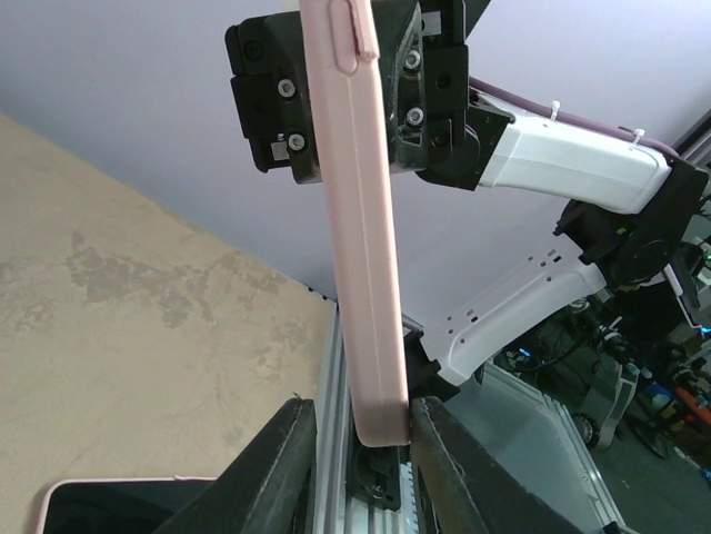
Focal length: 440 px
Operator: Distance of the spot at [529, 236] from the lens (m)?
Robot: 0.776 m
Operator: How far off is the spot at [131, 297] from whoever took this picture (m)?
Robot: 0.501 m
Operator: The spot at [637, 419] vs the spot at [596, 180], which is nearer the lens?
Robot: The spot at [596, 180]
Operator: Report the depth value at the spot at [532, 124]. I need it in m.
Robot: 0.310 m
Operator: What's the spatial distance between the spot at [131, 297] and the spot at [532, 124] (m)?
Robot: 0.454 m
